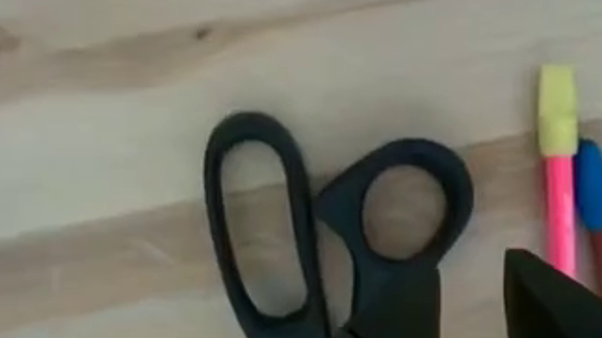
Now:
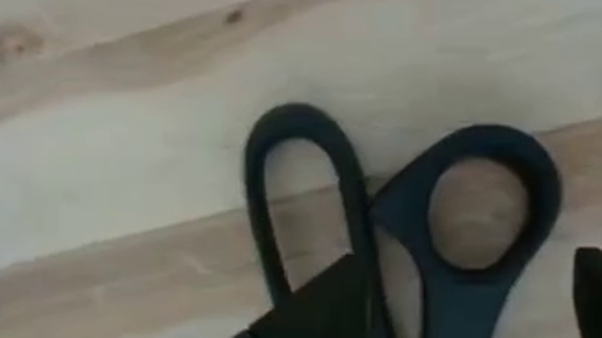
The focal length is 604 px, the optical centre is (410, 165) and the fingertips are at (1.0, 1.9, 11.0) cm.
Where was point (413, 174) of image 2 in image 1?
[352, 177]
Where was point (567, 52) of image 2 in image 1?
[482, 83]
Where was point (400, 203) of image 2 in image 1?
[340, 202]
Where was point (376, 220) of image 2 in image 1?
[318, 215]
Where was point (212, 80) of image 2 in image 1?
[177, 87]
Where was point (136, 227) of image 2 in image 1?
[97, 214]
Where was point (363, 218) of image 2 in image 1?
[306, 212]
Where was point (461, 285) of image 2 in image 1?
[387, 272]
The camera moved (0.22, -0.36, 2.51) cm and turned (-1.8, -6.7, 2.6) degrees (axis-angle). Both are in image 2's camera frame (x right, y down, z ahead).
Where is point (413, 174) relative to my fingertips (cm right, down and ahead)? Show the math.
Match in image 1: (352, 177)
Lens distortion: small
Without the rotation = (352, 177) rotated by (1.8, 6.7, -2.6) degrees = (423, 159)
Parallax in y = 159 - 174 = -15 px
Pixels from centre = 159 - 165 = -6 px
Depth = (focal length * move down - pixels from centre * move ahead) / parallax = (604 * (-0.36) - (-6) * 2.51) / (-15) = (-217.44 - (-15.06)) / (-15) = -202.38 / (-15) = 13.5 cm
Right of the camera = (x - centre x) * depth / focal length = (413 - 410) * 13.5 / 604 = 0.1 cm
Down from the camera = (y - centre y) * depth / focal length = (174 - 165) * 13.5 / 604 = 0.2 cm
From the fingertips = (right, down, depth) - fingertips = (0.1, 0.2, 13.5) - (1.0, 1.9, 11.0) = (-0.9, -1.7, 2.5) cm
Between the fingers? no
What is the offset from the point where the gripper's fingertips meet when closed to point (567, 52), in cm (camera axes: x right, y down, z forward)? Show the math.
Match in image 1: (482, 83)
Lens distortion: small
Without the rotation = (482, 83) rotated by (1.8, 6.7, -2.6) degrees = (551, 57)
Parallax in x = 551 - 567 = -16 px
Pixels from centre = 551 - 410 = 141 px
Depth = (focal length * move right - pixels from centre * move ahead) / parallax = (604 * 0.22 - 141 * 2.51) / (-16) = (132.88 - 353.91) / (-16) = -221.03 / (-16) = 13.8 cm
Right of the camera = (x - centre x) * depth / focal length = (567 - 410) * 13.8 / 604 = 3.6 cm
Down from the camera = (y - centre y) * depth / focal length = (52 - 165) * 13.8 / 604 = -2.6 cm
From the fingertips = (right, down, depth) - fingertips = (3.6, -2.6, 13.8) - (1.0, 1.9, 11.0) = (2.6, -4.5, 2.8) cm
Between the fingers? no
